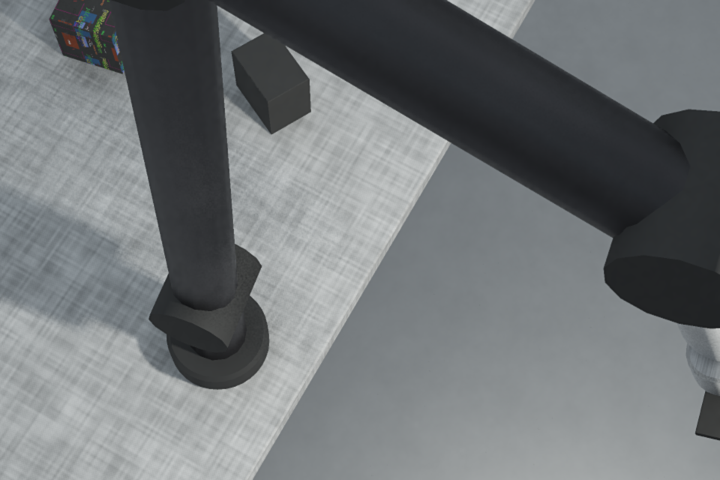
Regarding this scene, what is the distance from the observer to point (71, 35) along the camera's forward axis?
1.387 metres

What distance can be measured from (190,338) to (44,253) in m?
0.254

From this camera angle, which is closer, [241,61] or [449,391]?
[241,61]

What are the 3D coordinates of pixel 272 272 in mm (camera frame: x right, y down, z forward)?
(-89, 33, 1347)

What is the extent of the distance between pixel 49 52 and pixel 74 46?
0.158 feet

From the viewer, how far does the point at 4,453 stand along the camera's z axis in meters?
1.273

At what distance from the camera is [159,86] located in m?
0.753

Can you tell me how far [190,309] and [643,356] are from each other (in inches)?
42.86

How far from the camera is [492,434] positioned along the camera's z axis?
78.57 inches

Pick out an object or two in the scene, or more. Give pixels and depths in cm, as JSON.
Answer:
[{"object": "box", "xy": [271, 82], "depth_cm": 134.6}]

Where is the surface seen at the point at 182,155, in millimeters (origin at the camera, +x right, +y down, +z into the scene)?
(-113, -54, 840)

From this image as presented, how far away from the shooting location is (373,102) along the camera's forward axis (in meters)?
1.422

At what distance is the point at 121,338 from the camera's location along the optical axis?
131.8 cm

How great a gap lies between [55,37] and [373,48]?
2.836ft

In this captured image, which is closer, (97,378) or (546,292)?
(97,378)

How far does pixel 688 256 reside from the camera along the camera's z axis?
0.607 m

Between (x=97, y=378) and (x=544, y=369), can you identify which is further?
(x=544, y=369)

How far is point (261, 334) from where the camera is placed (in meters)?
1.285
